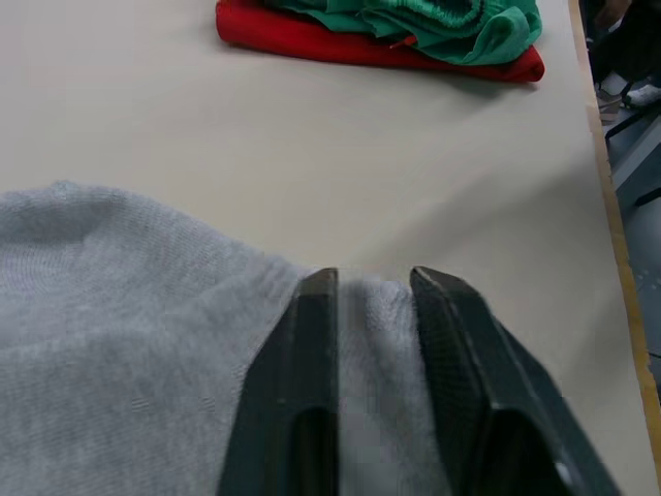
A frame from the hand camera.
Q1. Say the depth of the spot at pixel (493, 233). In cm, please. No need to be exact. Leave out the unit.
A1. 18

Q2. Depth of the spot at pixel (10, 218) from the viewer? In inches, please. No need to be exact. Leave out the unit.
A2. 4

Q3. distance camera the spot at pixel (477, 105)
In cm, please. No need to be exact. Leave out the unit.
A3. 26

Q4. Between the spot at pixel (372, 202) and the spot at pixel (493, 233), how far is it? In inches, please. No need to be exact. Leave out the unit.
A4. 2

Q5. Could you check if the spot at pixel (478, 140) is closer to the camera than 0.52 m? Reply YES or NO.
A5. YES

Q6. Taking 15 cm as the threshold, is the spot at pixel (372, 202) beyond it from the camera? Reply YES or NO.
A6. YES

